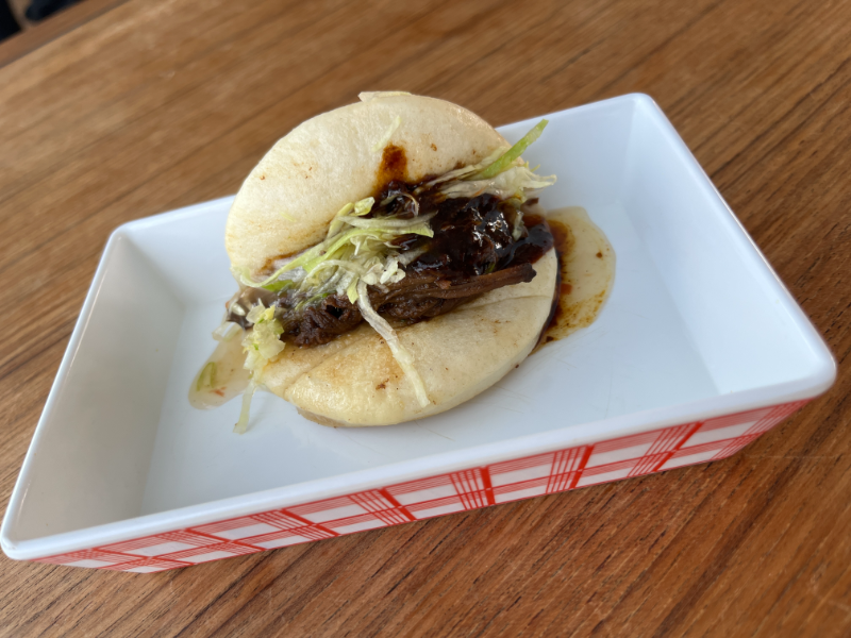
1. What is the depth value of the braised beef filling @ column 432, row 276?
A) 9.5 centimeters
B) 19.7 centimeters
B
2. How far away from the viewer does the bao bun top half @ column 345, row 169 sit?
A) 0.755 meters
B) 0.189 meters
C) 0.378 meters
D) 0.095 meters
B
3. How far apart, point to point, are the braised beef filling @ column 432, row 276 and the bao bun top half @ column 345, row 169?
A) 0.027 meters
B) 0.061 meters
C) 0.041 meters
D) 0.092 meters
C
